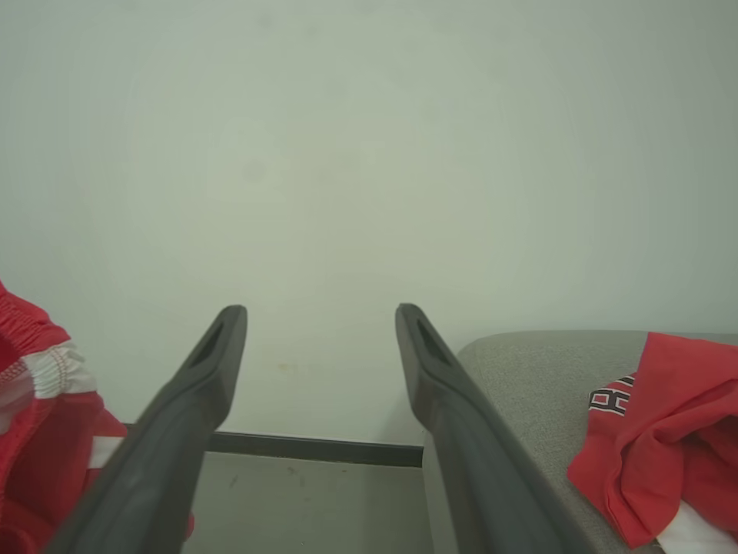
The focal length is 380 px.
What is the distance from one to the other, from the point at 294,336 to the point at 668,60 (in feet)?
1.90

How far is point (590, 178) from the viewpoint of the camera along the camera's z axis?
0.49m

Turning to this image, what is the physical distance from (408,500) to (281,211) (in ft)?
1.69

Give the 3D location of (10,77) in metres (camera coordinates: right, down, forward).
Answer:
(-0.496, -0.279, 0.482)

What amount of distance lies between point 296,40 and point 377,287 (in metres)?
0.33

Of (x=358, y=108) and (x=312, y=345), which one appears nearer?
(x=358, y=108)

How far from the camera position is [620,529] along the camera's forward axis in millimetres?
227

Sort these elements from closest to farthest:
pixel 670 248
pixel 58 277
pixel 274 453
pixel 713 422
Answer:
pixel 713 422
pixel 670 248
pixel 58 277
pixel 274 453

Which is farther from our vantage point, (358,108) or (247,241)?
(247,241)

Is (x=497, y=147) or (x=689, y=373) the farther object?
(x=497, y=147)

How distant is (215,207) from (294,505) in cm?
49.9

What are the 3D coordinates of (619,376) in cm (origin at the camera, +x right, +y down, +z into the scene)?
(24.7, 9.8, 38.0)

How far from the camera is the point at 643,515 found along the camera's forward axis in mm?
226

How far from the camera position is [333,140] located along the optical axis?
0.49 m

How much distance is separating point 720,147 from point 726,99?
0.168 feet

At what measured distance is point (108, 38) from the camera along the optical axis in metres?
0.46

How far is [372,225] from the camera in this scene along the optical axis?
527mm

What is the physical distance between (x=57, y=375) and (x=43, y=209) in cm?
55.6

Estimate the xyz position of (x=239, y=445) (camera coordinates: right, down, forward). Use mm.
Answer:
(-249, 325, 683)

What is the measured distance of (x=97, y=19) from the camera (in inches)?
17.93

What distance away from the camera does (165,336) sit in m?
0.61

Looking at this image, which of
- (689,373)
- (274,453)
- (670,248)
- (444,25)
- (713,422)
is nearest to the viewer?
(713,422)

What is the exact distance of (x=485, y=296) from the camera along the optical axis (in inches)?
21.70
